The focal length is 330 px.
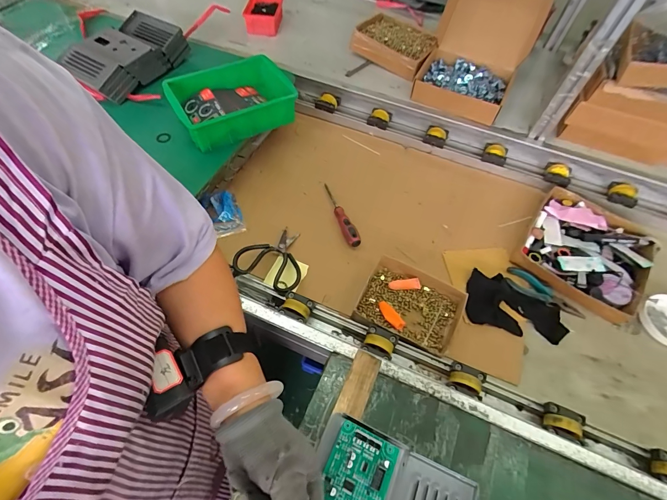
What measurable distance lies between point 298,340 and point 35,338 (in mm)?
384

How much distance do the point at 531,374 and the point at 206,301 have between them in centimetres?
55.7

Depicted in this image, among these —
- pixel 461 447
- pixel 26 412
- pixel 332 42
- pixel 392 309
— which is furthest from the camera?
pixel 332 42

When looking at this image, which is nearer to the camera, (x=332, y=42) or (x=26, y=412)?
(x=26, y=412)

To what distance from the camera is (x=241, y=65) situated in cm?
77.7

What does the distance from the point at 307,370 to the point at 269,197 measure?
672 mm

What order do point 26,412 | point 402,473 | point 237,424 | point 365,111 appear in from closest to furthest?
point 26,412 → point 237,424 → point 402,473 → point 365,111

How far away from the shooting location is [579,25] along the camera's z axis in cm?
109.1

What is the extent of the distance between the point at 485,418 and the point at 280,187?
0.59 metres

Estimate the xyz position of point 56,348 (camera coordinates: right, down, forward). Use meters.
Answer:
(-0.156, 0.056, 0.188)

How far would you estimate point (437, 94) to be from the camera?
80.4 cm

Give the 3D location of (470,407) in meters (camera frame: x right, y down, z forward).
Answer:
(0.194, 0.224, 0.473)

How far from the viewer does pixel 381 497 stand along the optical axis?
1.081 ft

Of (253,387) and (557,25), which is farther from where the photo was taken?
(557,25)

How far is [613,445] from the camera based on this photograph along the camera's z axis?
1.675ft

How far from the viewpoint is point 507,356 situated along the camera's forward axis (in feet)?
1.94

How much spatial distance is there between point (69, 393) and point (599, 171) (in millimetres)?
1000

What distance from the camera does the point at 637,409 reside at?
0.56m

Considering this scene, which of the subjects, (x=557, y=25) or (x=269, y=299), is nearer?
(x=269, y=299)

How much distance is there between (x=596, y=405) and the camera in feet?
1.83

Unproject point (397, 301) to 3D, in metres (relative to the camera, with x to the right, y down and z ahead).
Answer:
(0.120, 0.095, 0.623)

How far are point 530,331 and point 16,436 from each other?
69.5 centimetres

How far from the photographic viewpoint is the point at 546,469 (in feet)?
1.44
